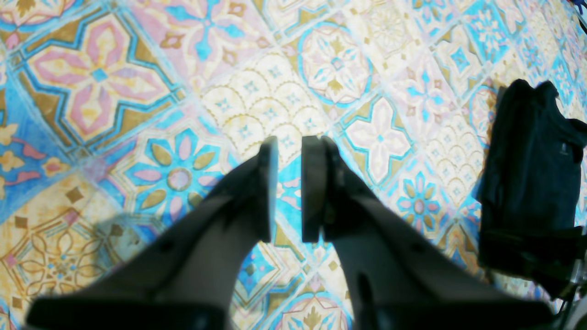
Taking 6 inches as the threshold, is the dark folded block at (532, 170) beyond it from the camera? Yes
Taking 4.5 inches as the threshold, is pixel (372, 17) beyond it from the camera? Yes
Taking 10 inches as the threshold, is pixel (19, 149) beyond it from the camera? No
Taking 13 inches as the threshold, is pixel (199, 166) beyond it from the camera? No
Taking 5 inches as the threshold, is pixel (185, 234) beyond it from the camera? No
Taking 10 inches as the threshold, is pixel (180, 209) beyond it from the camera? No
